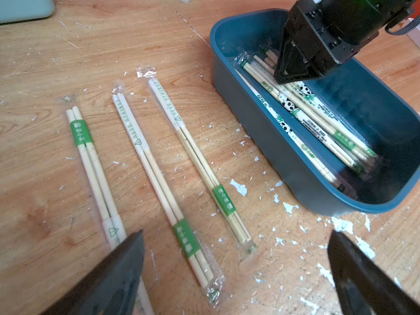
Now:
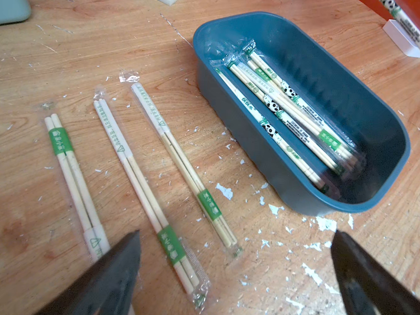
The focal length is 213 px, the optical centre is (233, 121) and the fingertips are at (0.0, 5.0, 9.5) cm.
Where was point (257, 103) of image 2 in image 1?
[271, 101]
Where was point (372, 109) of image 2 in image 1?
[392, 108]
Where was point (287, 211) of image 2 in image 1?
[301, 210]
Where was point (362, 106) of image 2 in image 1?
[380, 105]
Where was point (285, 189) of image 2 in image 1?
[300, 187]
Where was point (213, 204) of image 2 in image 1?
[228, 200]
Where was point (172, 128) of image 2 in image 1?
[188, 123]
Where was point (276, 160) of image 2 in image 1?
[293, 157]
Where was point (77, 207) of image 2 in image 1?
[96, 197]
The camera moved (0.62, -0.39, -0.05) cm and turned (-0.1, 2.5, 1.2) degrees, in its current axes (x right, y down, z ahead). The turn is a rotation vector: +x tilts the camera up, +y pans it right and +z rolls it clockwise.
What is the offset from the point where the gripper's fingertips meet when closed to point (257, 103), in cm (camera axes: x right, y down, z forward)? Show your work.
Match in image 1: (271, 101)
Lens distortion: small
Without the rotation = (271, 101) rotated by (0.1, -2.5, -1.2) degrees = (261, 100)
Disparity in x = 261 − 257 = 4 px, too small to triangulate
Depth by eye ≈ 28.9 cm
Right of the camera ≈ 3.2 cm
Down from the camera ≈ -2.3 cm
From the fingertips = (right, down, depth) − fingertips = (3.2, -2.3, 28.9) − (0.0, 5.0, 9.5) = (3.2, -7.3, 19.4) cm
Would closing now pinch that exact spot? no
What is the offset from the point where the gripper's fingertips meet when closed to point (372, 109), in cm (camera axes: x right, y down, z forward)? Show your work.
Match in image 1: (392, 108)
Lens distortion: small
Without the rotation = (392, 108) rotated by (0.1, -2.5, -1.2) degrees = (378, 105)
Disparity in x = 378 − 372 = 6 px, too small to triangulate
Depth by eye ≈ 26.1 cm
Right of the camera = (x − centre x) × depth / focal length = (372 − 233) × 26.1 / 213 = 17.0 cm
Down from the camera = (y − centre y) × depth / focal length = (109 − 121) × 26.1 / 213 = -1.5 cm
From the fingertips = (right, down, depth) − fingertips = (17.0, -1.5, 26.1) − (0.0, 5.0, 9.5) = (17.0, -6.5, 16.6) cm
Would closing now pinch that exact spot? no
